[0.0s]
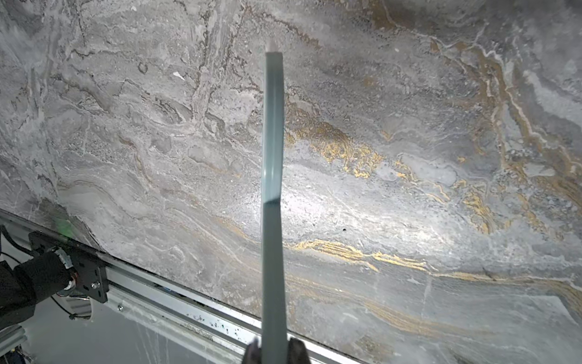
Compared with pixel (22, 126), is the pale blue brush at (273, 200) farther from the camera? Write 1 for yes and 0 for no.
0
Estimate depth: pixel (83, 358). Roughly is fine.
The depth is 0.57 meters.
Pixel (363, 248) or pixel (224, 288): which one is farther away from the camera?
Pixel (224, 288), I'd say.
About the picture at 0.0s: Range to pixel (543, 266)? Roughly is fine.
Pixel (543, 266) sits about 0.22 meters away.
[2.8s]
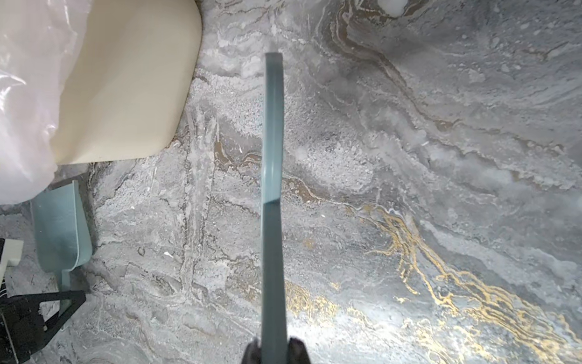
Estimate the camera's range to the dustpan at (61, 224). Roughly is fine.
Maybe 0.48 meters.
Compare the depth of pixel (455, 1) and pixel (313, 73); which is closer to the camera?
Pixel (455, 1), it seems.
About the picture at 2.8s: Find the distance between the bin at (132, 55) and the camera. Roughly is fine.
That's 0.25 meters.
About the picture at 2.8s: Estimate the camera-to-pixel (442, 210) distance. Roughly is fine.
I'd say 0.23 meters.
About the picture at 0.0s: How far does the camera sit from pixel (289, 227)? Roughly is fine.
Roughly 0.30 meters.
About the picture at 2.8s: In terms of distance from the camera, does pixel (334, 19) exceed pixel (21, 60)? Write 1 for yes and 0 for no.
1
